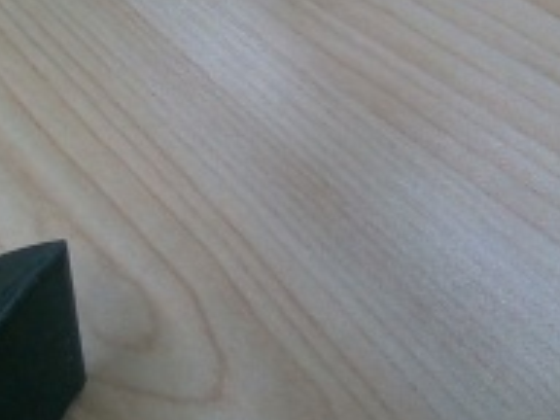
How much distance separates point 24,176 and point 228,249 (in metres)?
0.044

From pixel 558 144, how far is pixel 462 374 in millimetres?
50

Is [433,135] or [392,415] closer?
[392,415]

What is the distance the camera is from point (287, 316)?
0.357 feet

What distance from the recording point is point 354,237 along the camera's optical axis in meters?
0.114

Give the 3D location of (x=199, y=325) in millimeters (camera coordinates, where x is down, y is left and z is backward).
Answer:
(20, 14, -110)

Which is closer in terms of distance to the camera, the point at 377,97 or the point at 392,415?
the point at 392,415

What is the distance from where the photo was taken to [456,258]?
0.363 feet

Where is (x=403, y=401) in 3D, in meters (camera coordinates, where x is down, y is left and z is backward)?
(0.031, -0.020, -0.101)

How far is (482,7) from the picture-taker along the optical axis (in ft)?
0.446

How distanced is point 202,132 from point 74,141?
0.084 feet

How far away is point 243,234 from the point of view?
116mm

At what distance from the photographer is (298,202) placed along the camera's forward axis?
11.8 cm

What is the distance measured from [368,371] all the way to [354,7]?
79 millimetres

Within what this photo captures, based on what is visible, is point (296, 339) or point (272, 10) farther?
point (272, 10)

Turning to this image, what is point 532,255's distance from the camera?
110mm

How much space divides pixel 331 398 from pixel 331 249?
0.085 ft

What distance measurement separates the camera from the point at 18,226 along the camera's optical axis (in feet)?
0.402

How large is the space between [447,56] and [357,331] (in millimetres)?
62

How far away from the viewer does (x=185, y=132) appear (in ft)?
0.418

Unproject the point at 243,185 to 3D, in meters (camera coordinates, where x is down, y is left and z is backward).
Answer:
(-0.005, 0.007, -0.121)
